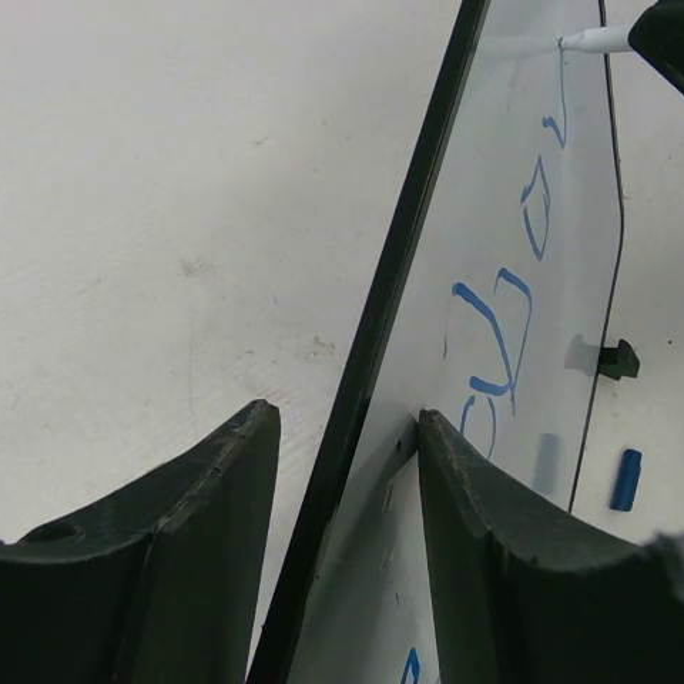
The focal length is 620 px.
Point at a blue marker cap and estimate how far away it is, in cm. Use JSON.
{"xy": [629, 469], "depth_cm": 40.6}
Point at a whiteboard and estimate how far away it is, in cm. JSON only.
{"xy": [498, 328], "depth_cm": 20.3}
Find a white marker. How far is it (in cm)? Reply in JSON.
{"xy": [603, 39], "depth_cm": 22.6}
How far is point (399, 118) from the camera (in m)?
0.45
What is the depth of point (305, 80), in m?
0.45
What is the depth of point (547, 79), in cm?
21.7
